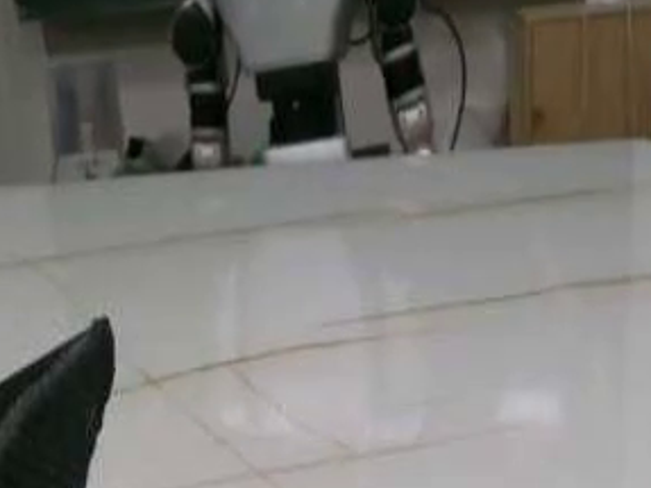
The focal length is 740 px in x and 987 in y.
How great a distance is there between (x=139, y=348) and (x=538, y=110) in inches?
70.53

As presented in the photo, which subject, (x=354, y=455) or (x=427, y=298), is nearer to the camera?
(x=354, y=455)

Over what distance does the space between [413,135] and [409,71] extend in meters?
0.067

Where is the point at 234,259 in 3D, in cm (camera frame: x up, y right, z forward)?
(-1.1, -7.8, 64.5)

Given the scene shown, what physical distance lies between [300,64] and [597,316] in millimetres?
597

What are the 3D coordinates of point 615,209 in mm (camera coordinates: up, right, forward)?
(22, 260, 646)

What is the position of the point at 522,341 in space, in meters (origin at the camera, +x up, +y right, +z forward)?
(-0.046, 0.123, 0.448)

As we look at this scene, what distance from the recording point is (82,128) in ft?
6.811

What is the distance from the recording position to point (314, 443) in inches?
14.80

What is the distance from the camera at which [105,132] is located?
6.843ft

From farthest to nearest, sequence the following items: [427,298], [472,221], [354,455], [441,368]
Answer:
1. [472,221]
2. [427,298]
3. [441,368]
4. [354,455]

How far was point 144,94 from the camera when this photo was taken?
8.322 feet

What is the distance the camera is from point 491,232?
62.7 cm

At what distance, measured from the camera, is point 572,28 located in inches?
80.32

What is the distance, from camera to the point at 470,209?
27.25 inches

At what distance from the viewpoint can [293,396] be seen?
423 mm

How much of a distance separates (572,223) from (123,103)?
2151 mm

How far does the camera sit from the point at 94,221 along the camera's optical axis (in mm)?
804

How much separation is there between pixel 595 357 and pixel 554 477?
11.3 cm

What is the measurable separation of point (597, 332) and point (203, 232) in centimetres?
39.7

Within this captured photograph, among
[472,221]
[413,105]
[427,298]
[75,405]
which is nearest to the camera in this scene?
[75,405]

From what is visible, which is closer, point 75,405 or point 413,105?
point 75,405
